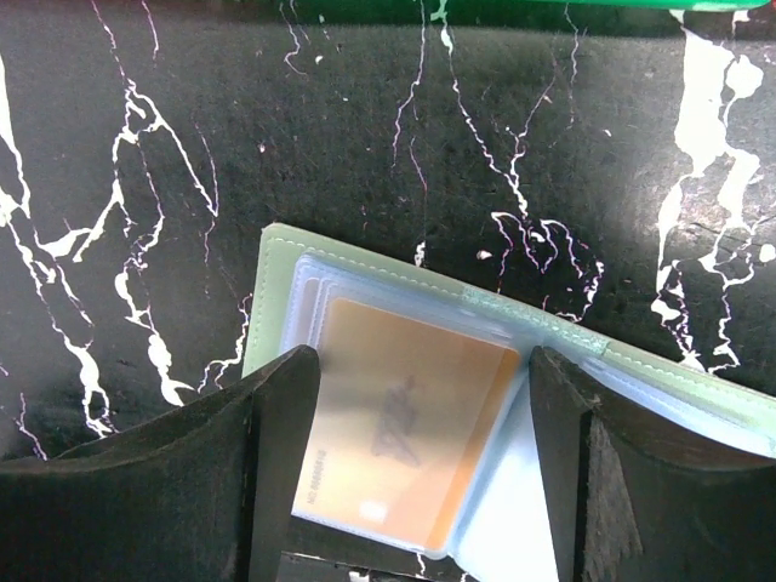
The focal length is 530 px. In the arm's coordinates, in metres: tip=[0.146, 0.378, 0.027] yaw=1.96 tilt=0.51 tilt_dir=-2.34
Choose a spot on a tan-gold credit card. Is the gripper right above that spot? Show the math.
Tan-gold credit card: pixel (415, 378)
Where the gripper would land: (420, 355)
Gap right in the picture: about -0.002 m
Gap up in the picture: about -0.008 m
Picture right, in the arm's axes = (cos(yaw), sin(yaw)) = (cos(1.96), sin(1.96)) = (-0.379, 0.925)
Picture up, in the arm's axes = (-sin(yaw), cos(yaw)) = (-0.925, -0.379)
Move = gap right * picture right + gap up * picture up = -0.002 * (-0.379, 0.925) + (-0.008) * (-0.925, -0.379) = (0.008, 0.001) m
New position = tip + move = (0.146, 0.378) + (0.008, 0.001) = (0.154, 0.379) m
Length of the move = sqrt(0.008^2 + 0.001^2) = 0.008 m
Lined up (within 0.02 m)? 0.008 < 0.02, so yes
